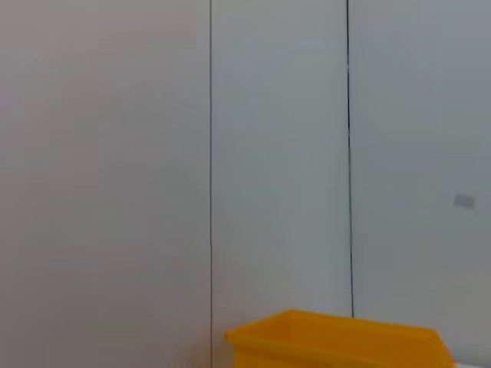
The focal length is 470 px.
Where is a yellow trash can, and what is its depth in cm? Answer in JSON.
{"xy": [338, 340], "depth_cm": 56.2}
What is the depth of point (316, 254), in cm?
78.9
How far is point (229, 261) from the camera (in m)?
0.60
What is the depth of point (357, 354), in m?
0.55
